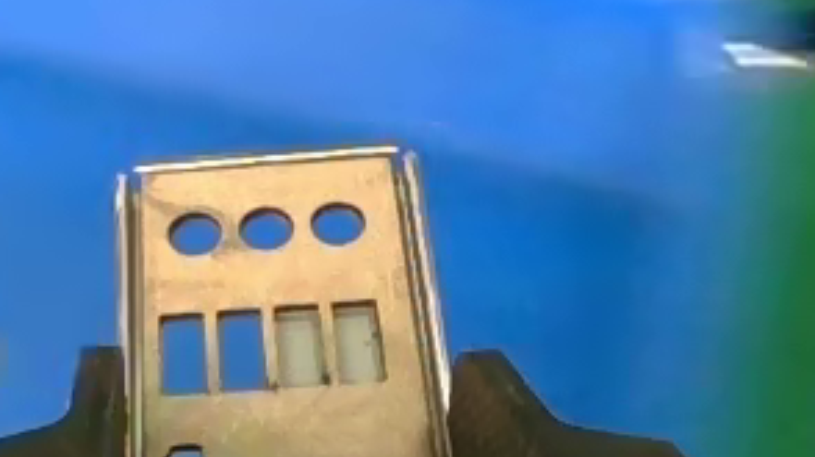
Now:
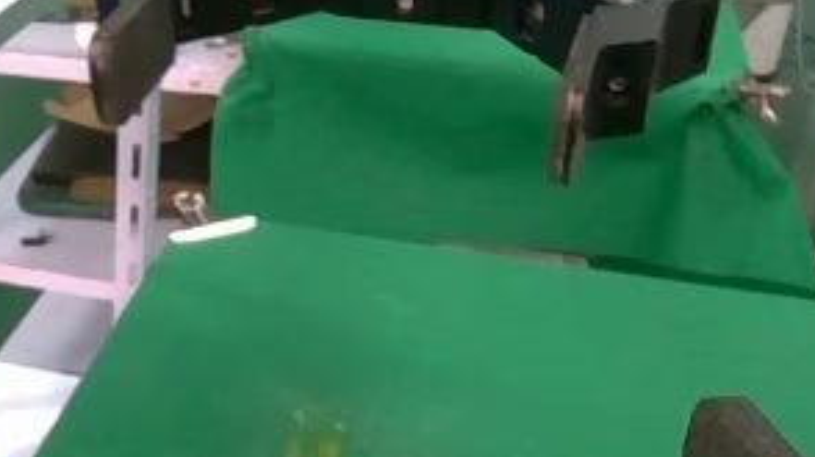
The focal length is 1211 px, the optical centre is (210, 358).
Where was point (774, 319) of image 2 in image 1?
out of view
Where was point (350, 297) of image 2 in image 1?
out of view
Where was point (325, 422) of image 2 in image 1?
out of view
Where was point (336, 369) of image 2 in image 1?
out of view
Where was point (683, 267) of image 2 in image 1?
out of view
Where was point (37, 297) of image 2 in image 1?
hidden
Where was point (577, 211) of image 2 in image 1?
out of view
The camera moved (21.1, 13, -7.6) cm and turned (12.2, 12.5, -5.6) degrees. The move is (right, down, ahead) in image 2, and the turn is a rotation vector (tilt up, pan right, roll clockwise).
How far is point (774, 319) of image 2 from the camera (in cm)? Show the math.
Same point in image 1: out of view, so can't triangulate
Depth ≈ 90.8 cm
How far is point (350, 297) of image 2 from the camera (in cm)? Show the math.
Same point in image 1: out of view, so can't triangulate
Depth ≈ 91.4 cm
